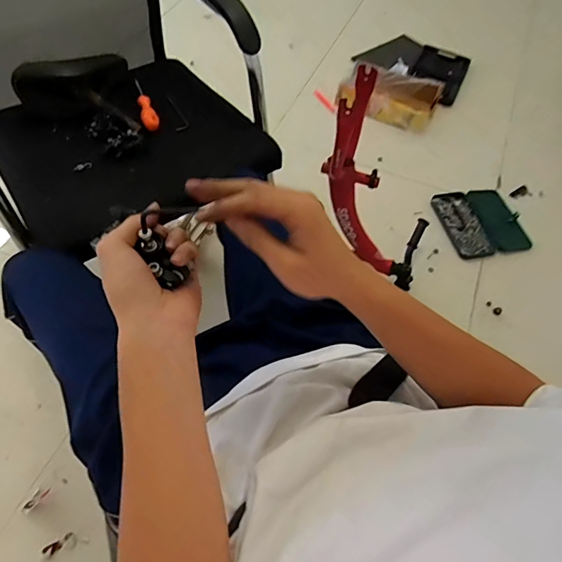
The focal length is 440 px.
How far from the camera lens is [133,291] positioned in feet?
1.051

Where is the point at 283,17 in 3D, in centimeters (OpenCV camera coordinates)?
(0.9, -119.9, 198.1)

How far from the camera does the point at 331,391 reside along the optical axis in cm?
42.2

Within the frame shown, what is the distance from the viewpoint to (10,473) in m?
0.929

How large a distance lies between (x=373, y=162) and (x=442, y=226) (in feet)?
1.149

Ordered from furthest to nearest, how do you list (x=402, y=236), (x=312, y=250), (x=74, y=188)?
(x=402, y=236) > (x=74, y=188) > (x=312, y=250)

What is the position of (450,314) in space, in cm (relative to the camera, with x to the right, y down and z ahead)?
(45.7, 9.2, 117.4)

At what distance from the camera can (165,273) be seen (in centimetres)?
35.1

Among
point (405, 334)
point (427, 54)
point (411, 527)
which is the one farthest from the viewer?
point (427, 54)

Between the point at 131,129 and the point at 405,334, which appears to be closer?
the point at 405,334

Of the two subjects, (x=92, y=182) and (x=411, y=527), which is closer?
(x=411, y=527)

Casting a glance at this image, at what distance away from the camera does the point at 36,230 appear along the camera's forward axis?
2.472 ft

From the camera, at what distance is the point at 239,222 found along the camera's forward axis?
13.30 inches

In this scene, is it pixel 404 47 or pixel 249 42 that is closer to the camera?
pixel 249 42

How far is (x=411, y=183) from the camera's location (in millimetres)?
1437

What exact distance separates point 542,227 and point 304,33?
140.1cm

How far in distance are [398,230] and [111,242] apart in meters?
1.174

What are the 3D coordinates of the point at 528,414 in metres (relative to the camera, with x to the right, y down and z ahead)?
(0.185, 0.100, 0.325)

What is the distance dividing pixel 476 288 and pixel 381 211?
36.9 centimetres

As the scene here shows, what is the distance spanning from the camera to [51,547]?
2.781 feet

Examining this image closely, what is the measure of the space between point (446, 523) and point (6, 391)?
3.517ft

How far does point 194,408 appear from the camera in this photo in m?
0.329

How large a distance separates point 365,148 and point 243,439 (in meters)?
1.302
